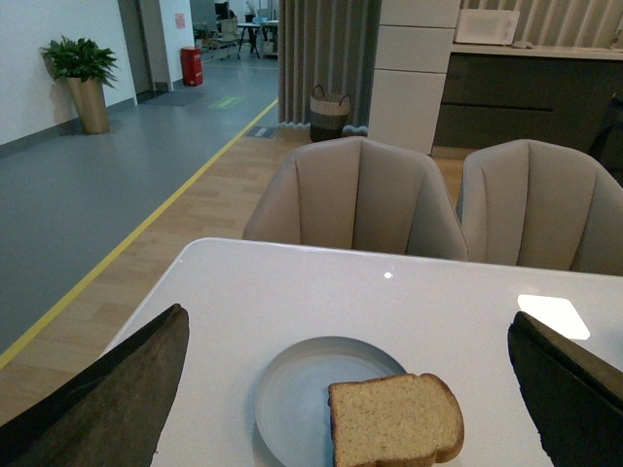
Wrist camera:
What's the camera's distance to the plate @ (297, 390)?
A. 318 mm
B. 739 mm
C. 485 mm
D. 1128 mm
C

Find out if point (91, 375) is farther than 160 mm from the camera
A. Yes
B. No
B

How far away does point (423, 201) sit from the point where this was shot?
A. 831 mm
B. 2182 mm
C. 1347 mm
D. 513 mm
A

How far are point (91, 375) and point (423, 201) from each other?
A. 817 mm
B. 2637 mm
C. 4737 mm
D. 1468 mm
A

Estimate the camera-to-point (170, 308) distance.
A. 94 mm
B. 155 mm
A

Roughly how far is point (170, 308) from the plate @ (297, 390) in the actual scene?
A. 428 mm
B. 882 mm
A

